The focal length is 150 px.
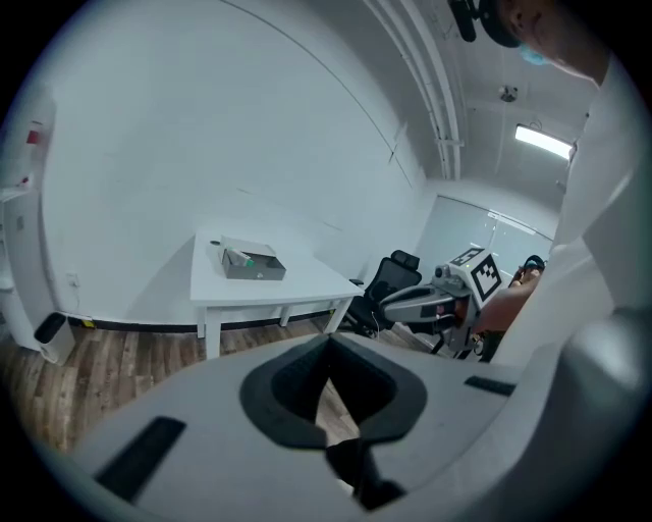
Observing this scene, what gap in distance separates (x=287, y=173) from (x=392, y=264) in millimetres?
1447

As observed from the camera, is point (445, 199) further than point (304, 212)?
Yes

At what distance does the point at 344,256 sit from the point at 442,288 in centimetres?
140.7

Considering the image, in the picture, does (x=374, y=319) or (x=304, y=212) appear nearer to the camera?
(x=304, y=212)

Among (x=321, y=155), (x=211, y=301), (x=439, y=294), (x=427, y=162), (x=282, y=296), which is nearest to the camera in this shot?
(x=439, y=294)

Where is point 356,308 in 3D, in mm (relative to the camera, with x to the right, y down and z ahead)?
(285, 467, 1438)

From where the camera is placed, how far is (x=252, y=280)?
0.534 meters

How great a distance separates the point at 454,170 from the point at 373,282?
7.321 ft

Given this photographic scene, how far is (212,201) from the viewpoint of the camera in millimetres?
690

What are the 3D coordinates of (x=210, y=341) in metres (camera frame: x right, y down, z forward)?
(-0.398, 0.277, 0.417)

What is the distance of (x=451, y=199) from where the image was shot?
6.765ft

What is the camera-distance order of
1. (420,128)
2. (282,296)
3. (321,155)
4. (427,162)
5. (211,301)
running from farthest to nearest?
(427,162) > (420,128) > (321,155) > (282,296) > (211,301)

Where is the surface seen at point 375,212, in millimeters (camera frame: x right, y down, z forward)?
(555, -545, 1665)

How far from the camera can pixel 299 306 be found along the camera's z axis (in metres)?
1.479

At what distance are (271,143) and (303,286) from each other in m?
0.841

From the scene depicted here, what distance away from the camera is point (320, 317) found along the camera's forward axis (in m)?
1.791

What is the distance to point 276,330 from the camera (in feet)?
4.241

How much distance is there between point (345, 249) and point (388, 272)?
604 mm

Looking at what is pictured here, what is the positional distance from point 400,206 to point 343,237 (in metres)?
1.170

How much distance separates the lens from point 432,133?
1901 millimetres

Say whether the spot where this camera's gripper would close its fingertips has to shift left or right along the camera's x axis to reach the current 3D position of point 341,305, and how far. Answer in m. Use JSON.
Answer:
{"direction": "right", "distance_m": 0.087}

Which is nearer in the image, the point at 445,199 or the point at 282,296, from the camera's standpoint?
the point at 282,296

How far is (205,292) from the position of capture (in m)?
0.364

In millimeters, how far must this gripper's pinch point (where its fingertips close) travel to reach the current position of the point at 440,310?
178

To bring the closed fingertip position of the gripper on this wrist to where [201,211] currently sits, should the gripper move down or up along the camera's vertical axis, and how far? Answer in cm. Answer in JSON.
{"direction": "up", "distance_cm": 31.5}

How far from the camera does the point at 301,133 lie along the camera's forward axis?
0.818 meters

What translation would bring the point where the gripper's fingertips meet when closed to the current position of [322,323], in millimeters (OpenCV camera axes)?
(-57, 679, 1584)
